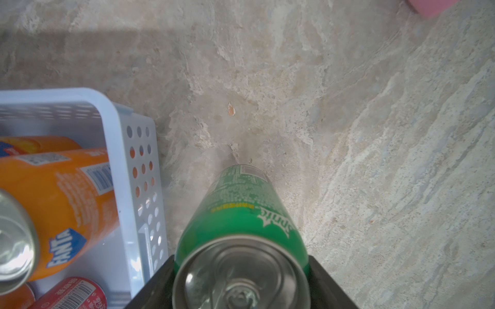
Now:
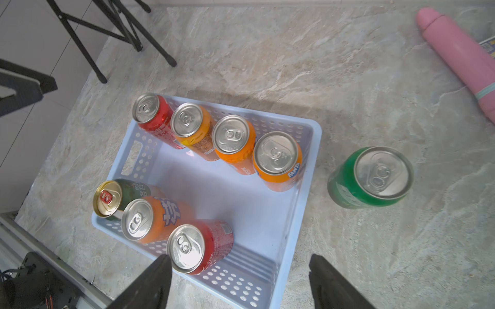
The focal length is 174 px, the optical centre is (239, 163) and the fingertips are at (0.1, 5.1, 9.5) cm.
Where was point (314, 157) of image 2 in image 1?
[126, 183]
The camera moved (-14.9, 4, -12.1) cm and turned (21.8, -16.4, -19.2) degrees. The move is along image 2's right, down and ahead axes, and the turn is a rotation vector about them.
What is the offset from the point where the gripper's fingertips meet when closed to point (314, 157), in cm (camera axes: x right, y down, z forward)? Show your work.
In image 1: (126, 183)
Lens distortion: small
Corrected for the turn = (126, 183) rotated by (-21.8, 16.4, 19.2) degrees = (170, 218)
Disparity in x = 170 − 314 = -144 px
Pixels from centre = 170 − 239 = -69 px
Depth = (focal length × move right − pixels from centre × move ahead) / disparity = (174 × (-14.9) − (-69) × (-12.1)) / (-144) = (-2592.6 − 834.9) / (-144) = -3427.5 / (-144) = 23.8 cm
Right of the camera = (x − centre x) × depth / focal length = (314 − 239) × 23.8 / 174 = 10.3 cm
Down from the camera = (y − centre y) × depth / focal length = (157 − 163) × 23.8 / 174 = -0.8 cm
Offset = (right, down, depth) − fingertips = (10.3, -0.8, 23.8) − (0.1, 5.1, 9.5) = (10.2, -5.9, 14.3) cm
Between the fingers? no
